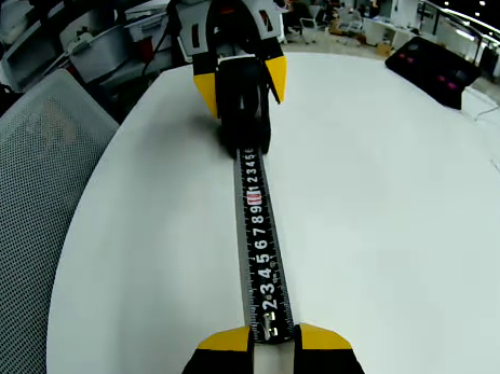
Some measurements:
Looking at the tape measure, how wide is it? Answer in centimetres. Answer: The real width of the tape measure is roughly 2.6 cm.
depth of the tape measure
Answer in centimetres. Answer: The tape measure appears at a camera distance of 13.2 cm.
